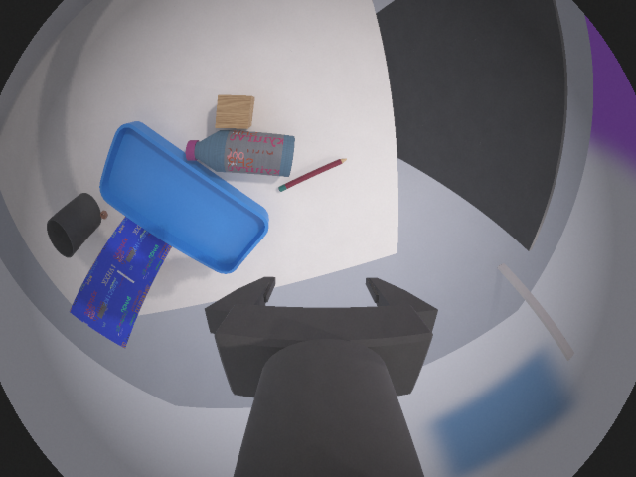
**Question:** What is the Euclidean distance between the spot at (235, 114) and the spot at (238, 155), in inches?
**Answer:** 2.2

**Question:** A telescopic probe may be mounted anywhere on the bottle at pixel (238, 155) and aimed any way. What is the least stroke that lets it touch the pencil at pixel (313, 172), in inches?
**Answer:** 0.9

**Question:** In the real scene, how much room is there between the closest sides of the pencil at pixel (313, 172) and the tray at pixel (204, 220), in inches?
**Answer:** 1.7

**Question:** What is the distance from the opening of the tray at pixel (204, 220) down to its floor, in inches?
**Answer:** 0.9

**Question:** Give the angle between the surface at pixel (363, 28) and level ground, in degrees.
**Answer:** 0

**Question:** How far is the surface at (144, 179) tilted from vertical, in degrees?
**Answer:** 90

